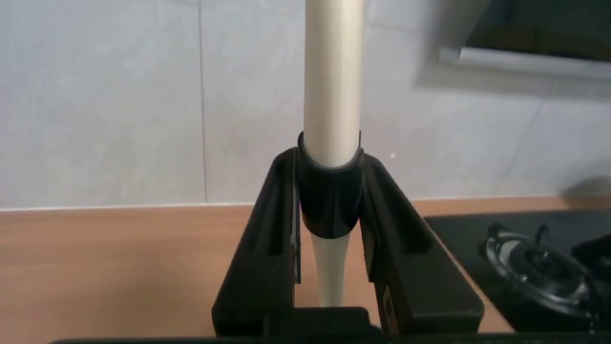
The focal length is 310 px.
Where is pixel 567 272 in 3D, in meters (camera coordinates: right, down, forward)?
(0.581, 0.212, 0.664)

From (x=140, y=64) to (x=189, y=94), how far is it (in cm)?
9.2

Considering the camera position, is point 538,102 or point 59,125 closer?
point 59,125

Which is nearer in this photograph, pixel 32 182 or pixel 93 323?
pixel 93 323

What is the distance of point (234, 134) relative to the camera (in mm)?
646

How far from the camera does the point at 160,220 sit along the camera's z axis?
60.7cm

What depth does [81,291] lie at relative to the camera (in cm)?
44.7

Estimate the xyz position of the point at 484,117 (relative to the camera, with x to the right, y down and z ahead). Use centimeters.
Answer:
(45.6, -14.9, 76.8)

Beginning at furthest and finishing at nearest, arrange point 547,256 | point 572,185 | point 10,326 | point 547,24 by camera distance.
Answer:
point 572,185 > point 547,256 > point 547,24 > point 10,326

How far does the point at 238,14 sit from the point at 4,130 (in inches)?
18.45

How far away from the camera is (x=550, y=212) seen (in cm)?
92.6

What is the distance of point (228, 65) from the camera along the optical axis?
566mm

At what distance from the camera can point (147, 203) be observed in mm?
691

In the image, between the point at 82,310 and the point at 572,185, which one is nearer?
the point at 82,310

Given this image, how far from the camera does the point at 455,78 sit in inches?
26.94

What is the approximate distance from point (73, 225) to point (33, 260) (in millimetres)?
86

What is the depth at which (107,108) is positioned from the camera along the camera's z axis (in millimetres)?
564

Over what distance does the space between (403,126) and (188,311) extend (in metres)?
0.58

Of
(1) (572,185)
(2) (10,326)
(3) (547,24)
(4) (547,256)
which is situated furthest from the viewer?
(1) (572,185)

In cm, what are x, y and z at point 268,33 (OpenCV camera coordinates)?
(-6.2, -25.5, 55.0)

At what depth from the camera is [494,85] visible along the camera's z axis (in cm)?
72.0

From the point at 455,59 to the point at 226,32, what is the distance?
40.1cm

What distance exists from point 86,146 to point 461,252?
0.81 meters
